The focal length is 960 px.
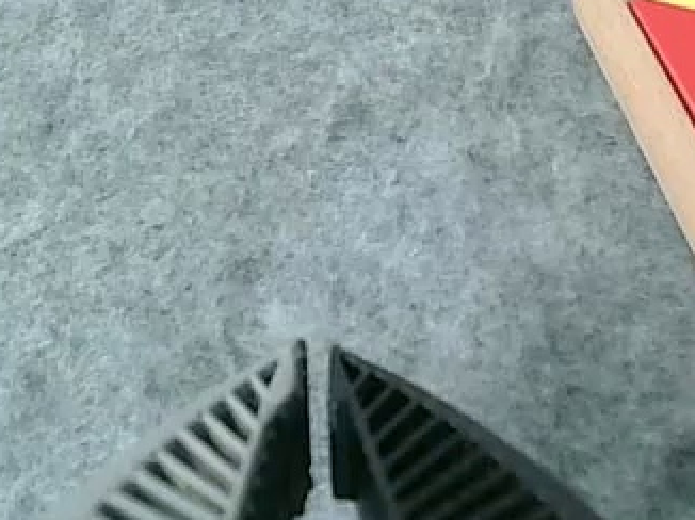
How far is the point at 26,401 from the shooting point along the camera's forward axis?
8.84 inches

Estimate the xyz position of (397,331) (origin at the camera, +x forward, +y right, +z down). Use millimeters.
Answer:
(199, 10, 15)

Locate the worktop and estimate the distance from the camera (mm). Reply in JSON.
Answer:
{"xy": [158, 15], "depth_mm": 266}

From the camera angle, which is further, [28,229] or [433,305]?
[28,229]

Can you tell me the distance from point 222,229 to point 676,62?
10.7 cm

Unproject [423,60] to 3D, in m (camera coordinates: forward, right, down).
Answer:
(0.227, 0.018, -0.048)

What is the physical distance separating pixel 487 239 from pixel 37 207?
11.9 centimetres

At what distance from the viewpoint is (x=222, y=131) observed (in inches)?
9.41

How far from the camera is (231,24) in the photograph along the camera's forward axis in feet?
0.83

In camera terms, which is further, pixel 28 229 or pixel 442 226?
pixel 28 229

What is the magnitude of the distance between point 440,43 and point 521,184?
4.6 cm

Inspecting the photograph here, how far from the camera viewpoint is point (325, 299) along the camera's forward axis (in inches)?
8.19

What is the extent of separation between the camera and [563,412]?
17.9 centimetres

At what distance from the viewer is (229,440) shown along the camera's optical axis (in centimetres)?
11.0

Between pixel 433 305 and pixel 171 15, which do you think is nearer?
pixel 433 305

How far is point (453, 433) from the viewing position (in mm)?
112

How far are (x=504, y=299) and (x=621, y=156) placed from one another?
0.04m

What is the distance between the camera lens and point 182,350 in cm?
21.6
